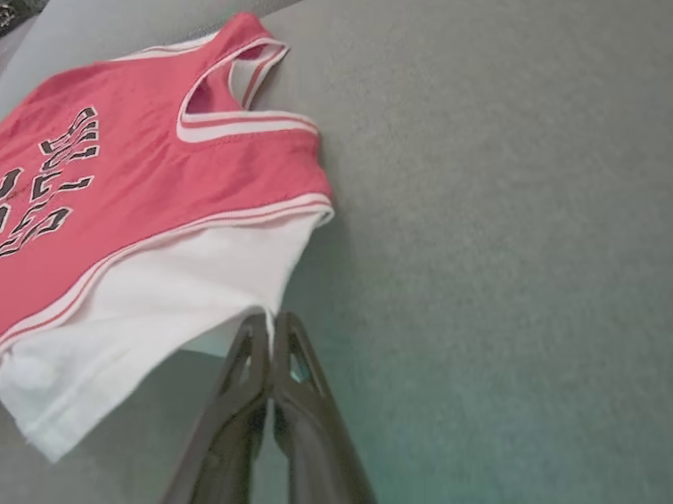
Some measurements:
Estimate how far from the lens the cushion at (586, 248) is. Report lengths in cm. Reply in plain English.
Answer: Looks like 18.0 centimetres.
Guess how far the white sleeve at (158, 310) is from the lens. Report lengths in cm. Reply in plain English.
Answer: Approximately 15.0 centimetres.
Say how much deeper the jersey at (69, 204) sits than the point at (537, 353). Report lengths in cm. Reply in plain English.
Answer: The gap is 8.7 centimetres.
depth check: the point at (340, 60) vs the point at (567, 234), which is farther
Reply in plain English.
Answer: The point at (340, 60).
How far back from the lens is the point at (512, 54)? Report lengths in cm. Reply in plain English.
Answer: Approximately 26.0 centimetres.
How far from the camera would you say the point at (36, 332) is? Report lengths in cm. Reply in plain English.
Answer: I'd say 15.4 centimetres.
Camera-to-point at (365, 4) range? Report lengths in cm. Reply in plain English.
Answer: Roughly 35.3 centimetres from the viewpoint.
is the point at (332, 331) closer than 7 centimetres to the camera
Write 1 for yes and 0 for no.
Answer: 0
